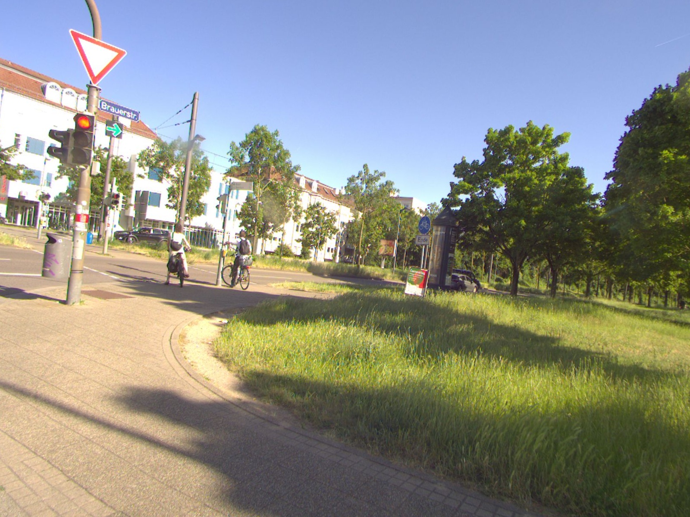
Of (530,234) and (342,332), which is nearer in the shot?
(342,332)

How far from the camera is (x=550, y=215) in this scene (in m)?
22.5

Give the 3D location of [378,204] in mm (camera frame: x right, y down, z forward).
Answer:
(2635, -3962, 32617)

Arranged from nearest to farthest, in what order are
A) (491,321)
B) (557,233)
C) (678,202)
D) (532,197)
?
(491,321), (678,202), (557,233), (532,197)

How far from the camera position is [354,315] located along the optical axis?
860 cm

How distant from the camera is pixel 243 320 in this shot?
25.6ft

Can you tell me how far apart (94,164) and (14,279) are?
4.36 meters

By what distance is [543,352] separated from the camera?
7812 millimetres

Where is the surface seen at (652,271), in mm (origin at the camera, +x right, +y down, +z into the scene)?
(15788, 646, 20867)

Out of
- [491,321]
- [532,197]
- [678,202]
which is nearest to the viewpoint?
[491,321]

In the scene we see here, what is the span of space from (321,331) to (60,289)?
6276 millimetres

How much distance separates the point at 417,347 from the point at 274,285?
1134cm

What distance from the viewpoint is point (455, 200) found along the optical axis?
25.1m

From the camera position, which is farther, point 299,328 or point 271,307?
point 271,307

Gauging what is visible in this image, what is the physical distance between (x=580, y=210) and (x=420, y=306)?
18.0m

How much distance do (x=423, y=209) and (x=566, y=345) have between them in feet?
108

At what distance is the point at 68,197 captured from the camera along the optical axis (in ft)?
142

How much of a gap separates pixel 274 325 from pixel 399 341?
2.43 m

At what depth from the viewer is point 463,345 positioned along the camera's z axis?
6.94 metres

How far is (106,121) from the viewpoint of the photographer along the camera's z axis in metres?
7.38

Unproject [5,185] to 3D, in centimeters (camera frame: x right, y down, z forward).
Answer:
(-3611, -743, 4810)

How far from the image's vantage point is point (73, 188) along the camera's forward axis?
4453cm

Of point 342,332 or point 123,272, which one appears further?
point 123,272
